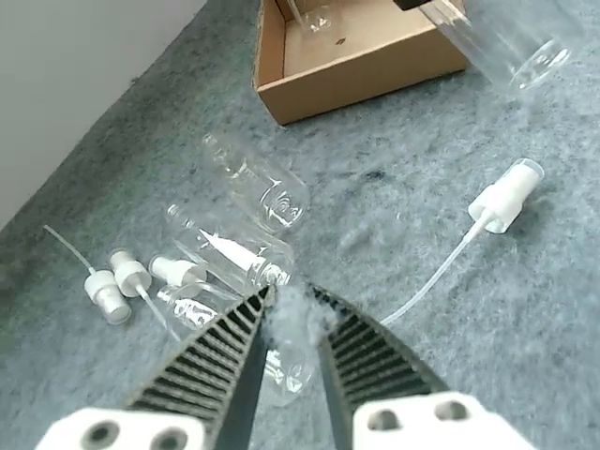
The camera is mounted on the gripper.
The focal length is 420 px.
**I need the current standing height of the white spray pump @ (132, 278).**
Approximately 20mm

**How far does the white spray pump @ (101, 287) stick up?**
Approximately 20mm

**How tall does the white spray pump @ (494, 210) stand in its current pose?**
Approximately 21mm

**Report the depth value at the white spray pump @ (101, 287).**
Approximately 313mm

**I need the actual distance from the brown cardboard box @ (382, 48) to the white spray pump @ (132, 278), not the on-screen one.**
Approximately 238mm

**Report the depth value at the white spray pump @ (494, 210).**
Approximately 222mm

